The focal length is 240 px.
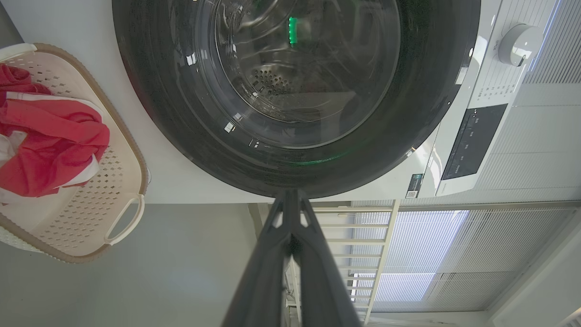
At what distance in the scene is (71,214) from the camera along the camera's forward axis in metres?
0.398

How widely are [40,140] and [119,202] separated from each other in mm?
175

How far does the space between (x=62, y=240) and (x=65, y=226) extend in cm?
3.1

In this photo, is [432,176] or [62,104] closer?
[62,104]

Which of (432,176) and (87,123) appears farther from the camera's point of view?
(432,176)

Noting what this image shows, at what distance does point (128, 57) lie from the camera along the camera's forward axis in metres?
0.309

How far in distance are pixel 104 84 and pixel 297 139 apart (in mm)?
335

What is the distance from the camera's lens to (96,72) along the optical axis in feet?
1.177

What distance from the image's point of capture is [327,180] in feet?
1.358

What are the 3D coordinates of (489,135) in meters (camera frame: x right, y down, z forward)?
(0.366, -0.051, 0.415)

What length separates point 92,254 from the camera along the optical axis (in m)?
0.348

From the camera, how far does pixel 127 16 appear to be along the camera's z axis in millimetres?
282

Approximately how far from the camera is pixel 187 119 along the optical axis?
1.192ft

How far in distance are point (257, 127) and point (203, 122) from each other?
0.096 meters

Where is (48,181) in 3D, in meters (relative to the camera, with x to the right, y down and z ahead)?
(-0.325, 0.024, 0.299)

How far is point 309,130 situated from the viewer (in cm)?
41.7

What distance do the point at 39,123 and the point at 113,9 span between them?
169 millimetres

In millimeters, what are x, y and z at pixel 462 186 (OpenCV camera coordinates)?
(360, 48, 478)

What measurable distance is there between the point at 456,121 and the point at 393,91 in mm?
153

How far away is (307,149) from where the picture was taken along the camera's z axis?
40.7cm

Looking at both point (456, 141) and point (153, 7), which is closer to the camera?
point (153, 7)
